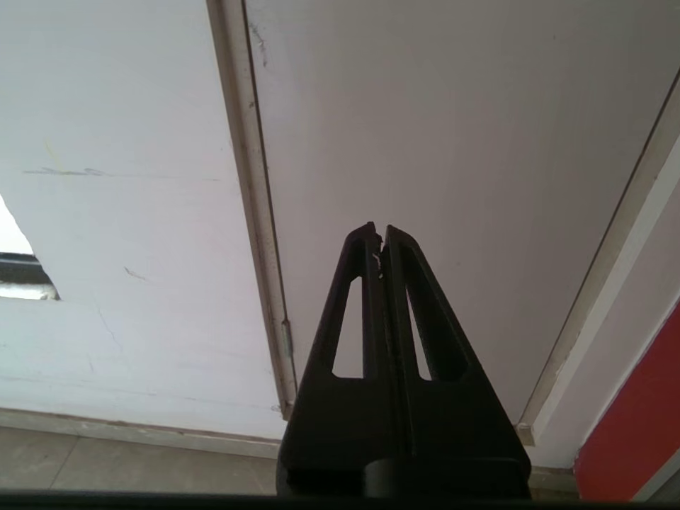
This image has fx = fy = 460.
Say the depth of pixel (199, 375).
0.983m.

In the actual world, pixel (564, 486) is how far from pixel (217, 276)?
0.929m.

If you measured from the camera, how much farther would pixel (564, 486) be than pixel (217, 276)?
0.275m.

depth check: pixel (670, 220) vs pixel (142, 420), which is farther
Pixel (142, 420).

